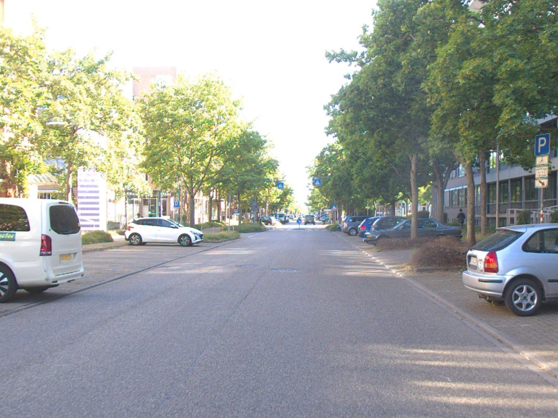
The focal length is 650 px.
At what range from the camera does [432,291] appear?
1379 centimetres

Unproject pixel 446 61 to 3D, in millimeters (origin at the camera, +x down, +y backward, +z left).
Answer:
(-3099, -14187, -3684)

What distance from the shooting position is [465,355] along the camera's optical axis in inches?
291

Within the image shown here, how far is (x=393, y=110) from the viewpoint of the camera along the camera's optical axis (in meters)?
22.5

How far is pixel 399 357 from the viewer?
729 cm

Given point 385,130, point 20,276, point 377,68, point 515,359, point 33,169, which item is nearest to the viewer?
point 515,359

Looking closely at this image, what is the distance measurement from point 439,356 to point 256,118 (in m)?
35.2

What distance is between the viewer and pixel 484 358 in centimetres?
724

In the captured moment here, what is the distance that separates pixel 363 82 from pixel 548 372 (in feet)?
39.7

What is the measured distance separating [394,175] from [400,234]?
18.3m

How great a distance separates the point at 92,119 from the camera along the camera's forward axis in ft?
113

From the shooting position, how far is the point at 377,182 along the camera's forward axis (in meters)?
53.1

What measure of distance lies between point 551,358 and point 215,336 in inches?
164

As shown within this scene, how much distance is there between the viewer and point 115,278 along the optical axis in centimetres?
1745

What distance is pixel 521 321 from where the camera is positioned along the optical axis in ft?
31.0

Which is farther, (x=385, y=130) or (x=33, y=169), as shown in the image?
(x=33, y=169)

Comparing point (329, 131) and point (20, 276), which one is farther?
point (329, 131)

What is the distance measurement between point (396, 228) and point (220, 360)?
25505 mm

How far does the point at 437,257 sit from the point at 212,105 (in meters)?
23.7

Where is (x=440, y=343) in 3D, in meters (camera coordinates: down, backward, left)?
(1.62, -8.12, -2.04)

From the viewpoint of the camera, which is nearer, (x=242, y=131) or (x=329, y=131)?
(x=329, y=131)

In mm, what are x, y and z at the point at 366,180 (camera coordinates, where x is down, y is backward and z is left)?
(-2122, -49982, -6697)

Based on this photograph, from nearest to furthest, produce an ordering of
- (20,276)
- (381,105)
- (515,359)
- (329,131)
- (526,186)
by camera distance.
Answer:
(515,359) → (20,276) → (381,105) → (329,131) → (526,186)
